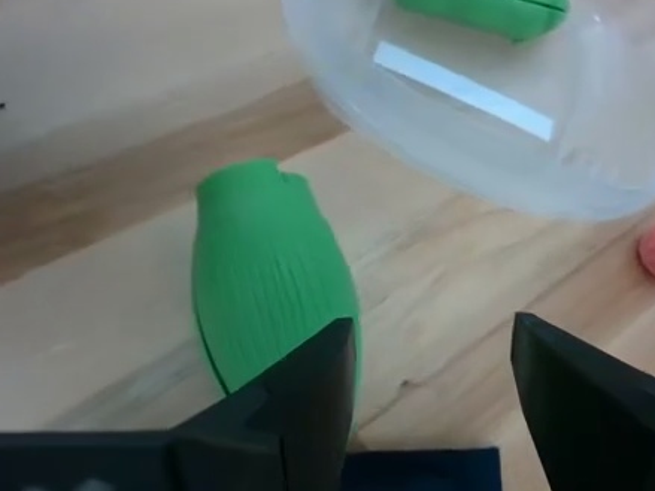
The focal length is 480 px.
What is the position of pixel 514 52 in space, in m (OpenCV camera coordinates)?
(0.089, -0.092, 0.223)

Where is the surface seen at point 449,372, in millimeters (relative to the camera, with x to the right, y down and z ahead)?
(46, 48, 176)

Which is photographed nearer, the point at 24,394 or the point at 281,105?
the point at 24,394

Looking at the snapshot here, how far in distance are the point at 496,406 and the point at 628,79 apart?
0.624ft

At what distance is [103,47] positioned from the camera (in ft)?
0.632

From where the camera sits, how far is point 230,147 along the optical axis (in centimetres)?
18.9

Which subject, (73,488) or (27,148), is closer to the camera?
(73,488)

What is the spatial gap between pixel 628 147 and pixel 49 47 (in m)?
0.255

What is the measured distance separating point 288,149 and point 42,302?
0.097 m

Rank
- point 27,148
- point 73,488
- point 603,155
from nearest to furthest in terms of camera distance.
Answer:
point 73,488 → point 27,148 → point 603,155

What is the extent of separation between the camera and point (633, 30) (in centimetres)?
25.3

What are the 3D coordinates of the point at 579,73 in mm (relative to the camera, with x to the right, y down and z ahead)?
(126, -86, 228)

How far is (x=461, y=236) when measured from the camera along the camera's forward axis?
0.638 ft

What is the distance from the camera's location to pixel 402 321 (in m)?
0.179

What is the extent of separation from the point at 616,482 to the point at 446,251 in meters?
0.134

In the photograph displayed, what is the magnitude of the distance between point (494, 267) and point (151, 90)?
5.91 inches

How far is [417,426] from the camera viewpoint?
6.63 inches

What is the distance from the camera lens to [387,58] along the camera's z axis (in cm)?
20.7

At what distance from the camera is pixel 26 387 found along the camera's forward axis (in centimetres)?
15.4

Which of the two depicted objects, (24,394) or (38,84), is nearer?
(24,394)

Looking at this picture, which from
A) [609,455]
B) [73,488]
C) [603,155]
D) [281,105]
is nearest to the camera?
[73,488]

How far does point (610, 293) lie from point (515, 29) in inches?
4.92

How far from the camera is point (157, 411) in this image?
0.157 metres
